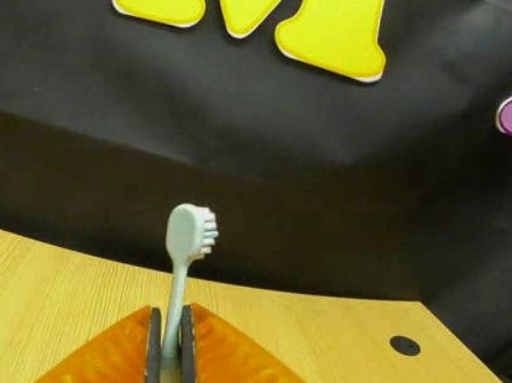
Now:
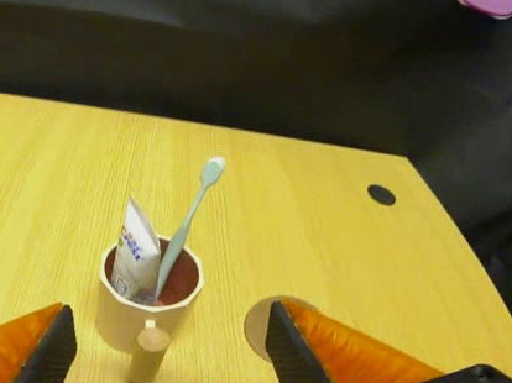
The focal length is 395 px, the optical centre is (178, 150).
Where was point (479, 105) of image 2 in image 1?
[508, 240]
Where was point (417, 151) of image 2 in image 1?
[432, 293]
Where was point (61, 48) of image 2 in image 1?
[35, 172]
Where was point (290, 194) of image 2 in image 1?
[314, 371]
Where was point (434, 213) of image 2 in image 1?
[461, 356]
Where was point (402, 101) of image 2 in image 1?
[430, 247]
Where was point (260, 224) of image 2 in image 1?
out of view
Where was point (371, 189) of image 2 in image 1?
[393, 341]
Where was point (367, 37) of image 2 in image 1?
[401, 177]
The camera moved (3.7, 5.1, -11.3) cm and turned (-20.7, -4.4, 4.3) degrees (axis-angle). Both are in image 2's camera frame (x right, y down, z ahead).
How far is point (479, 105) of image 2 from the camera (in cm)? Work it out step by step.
Same point in image 1: (508, 240)
Lens distortion: too large to triangulate
Depth by eye ≈ 54.6 cm
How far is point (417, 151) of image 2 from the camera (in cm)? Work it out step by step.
Same point in image 1: (432, 293)
Lens distortion: too large to triangulate
Depth by eye ≈ 63.0 cm
